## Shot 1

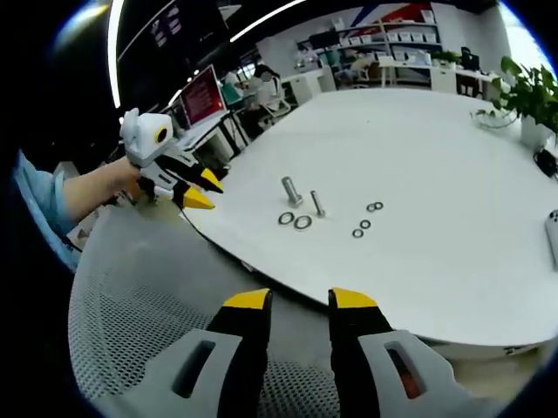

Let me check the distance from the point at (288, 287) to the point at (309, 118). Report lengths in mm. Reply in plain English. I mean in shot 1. Roughly 736 millimetres in a straight line.
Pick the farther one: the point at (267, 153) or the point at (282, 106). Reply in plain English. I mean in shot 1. The more distant is the point at (282, 106).
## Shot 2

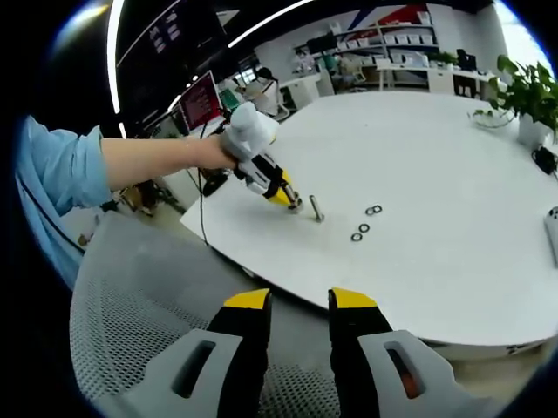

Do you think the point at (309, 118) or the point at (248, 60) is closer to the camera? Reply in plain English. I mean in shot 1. The point at (309, 118).
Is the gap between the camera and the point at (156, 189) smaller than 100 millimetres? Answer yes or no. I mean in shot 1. no
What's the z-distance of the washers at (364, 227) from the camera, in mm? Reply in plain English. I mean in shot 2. 300 millimetres, roughly.
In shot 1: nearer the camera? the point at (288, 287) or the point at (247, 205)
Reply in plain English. The point at (288, 287), I think.
